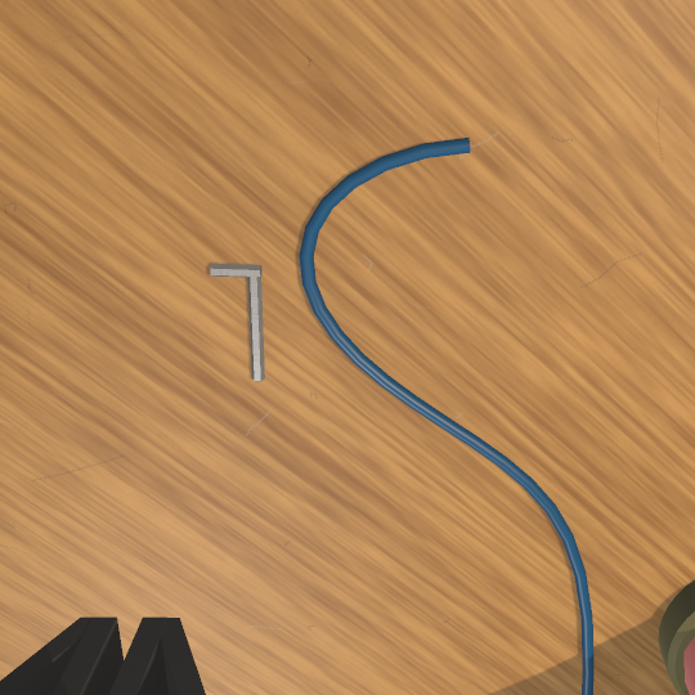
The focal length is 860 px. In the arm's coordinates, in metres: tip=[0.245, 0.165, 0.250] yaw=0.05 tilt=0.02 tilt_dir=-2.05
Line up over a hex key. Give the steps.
Hex key: pixel (254, 309)
Going straight down, the gripper lands at: (333, 133)
Offset right in the picture ≈ -0.035 m
Offset up in the picture ≈ -0.072 m
Picture right, in the arm's axes = (cos(yaw), sin(yaw)) = (cos(0.05), sin(0.05)) = (0.999, 0.050)
Picture up, in the arm's axes = (-sin(yaw), cos(yaw)) = (-0.050, 0.999)
Move = offset right × picture right + offset up × picture up = -0.035 × (0.999, 0.050) + (-0.072) × (-0.050, 0.999) = (-0.031, -0.074) m
Target = tip + move = (0.245, 0.165) + (-0.031, -0.074) = (0.214, 0.091) m
Distance to move = √((-0.031)² + (-0.074)²) = 0.080 m
Lined up before the move (within 0.02 m)? 0.080 ≥ 0.02, so no
